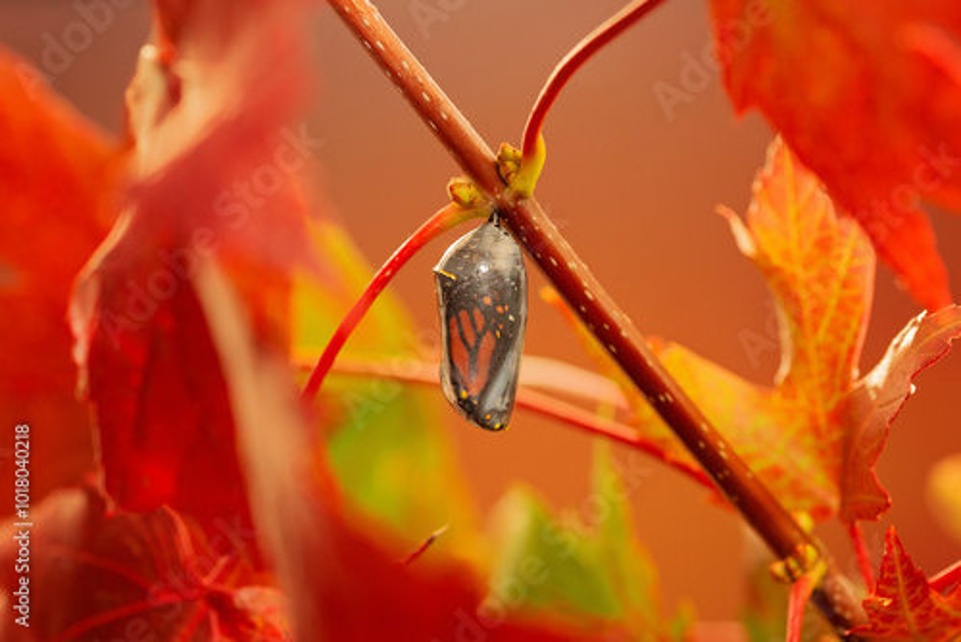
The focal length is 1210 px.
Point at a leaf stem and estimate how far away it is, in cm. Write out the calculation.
Position in the image: (379, 285)
Edges: (302, 396), (454, 204)
Size in the image = sqrt((454 - 302)^2 + (396 - 204)^2) = 245 px
Real size ≈ 3.1 cm
Depth = focal length * real size / size in the image = 1210 * 3.1 / 245 = 15.3 cm
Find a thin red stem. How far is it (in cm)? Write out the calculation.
Position in the image: (544, 410)
Edges: (344, 360), (710, 479)
Size in the image = sqrt((710 - 344)^2 + (479 - 360)^2) = 385 px
Real size ≈ 6.2 cm
Depth = focal length * real size / size in the image = 1210 * 6.2 / 385 = 19.5 cm
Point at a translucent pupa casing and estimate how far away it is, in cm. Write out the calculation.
Position in the image: (481, 323)
Edges: (481, 427), (487, 222)
Size in the image = sqrt((487 - 481)^2 + (427 - 222)^2) = 205 px
Real size ≈ 2.6 cm
Depth = focal length * real size / size in the image = 1210 * 2.6 / 205 = 15.3 cm
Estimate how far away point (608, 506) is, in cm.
23.2
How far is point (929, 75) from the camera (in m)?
0.163
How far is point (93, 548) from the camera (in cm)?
19.9
